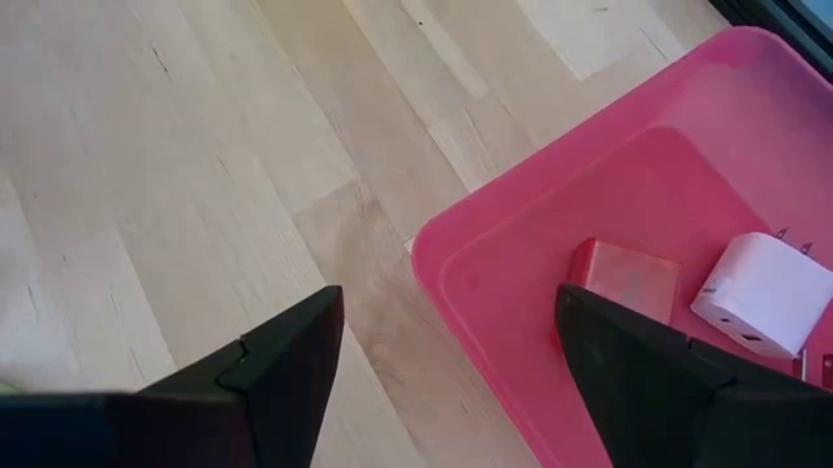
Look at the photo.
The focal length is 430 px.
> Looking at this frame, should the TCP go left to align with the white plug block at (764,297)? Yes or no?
No
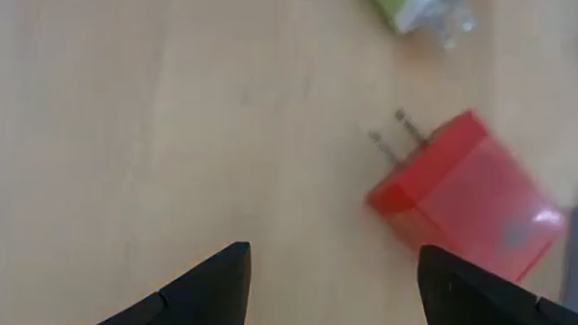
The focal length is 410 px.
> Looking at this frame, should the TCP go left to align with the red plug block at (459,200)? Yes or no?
No
